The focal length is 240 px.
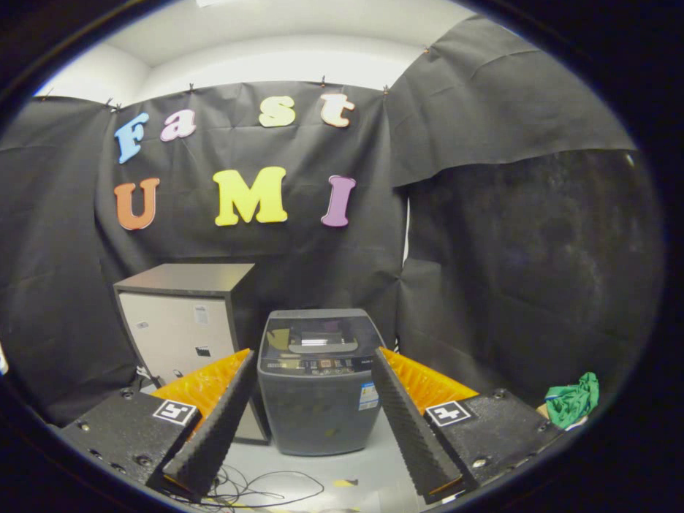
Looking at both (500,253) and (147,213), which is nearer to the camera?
(500,253)

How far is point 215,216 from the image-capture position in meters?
0.98

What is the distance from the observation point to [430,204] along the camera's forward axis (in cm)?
96.6

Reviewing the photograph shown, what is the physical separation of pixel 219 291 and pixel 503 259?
0.82 m

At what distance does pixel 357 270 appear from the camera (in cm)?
120.9

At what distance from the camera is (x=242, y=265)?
799 millimetres

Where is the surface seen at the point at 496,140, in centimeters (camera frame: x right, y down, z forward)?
(47.2, -39.3, 49.4)

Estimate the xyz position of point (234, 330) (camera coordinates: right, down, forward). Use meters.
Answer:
(-0.263, 0.213, 0.516)

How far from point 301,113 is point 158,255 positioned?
1117 mm

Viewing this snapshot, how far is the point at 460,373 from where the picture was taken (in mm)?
771

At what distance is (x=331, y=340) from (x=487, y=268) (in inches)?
23.30

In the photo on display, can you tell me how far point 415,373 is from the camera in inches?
4.47

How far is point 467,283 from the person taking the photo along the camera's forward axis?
79.7 centimetres

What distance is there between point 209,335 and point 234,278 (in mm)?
201

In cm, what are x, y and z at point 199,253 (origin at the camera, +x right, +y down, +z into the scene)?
(-69.0, -1.8, 99.5)

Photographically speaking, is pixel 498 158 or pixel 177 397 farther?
pixel 498 158

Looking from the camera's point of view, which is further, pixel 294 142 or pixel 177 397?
pixel 294 142

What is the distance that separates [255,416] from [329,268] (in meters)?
0.87

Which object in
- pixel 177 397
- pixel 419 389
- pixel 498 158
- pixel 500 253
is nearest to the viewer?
pixel 177 397

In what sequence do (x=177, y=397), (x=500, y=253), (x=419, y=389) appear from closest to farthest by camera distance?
(x=177, y=397) < (x=419, y=389) < (x=500, y=253)

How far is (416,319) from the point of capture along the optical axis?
1044 millimetres

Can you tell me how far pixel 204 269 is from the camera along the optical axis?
71.2 centimetres

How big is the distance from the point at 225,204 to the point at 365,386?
1.02 m
